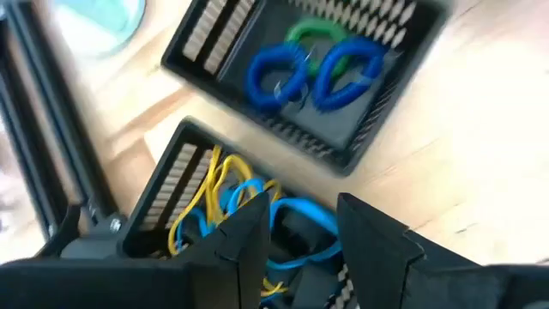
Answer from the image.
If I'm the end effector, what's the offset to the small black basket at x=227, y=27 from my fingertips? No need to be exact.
Left: 5 centimeters, up: 8 centimeters, forward: 15 centimeters

